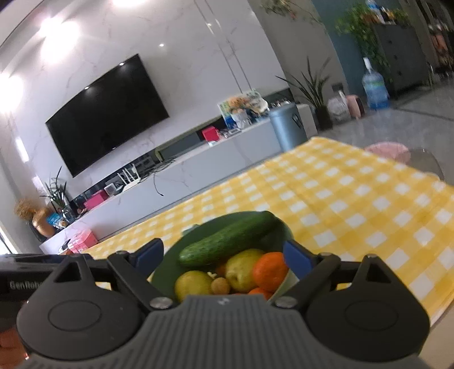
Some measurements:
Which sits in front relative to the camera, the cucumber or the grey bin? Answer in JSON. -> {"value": "cucumber"}
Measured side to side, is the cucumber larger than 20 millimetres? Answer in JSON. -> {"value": true}
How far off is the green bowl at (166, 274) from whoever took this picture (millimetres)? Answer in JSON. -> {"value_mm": 292}
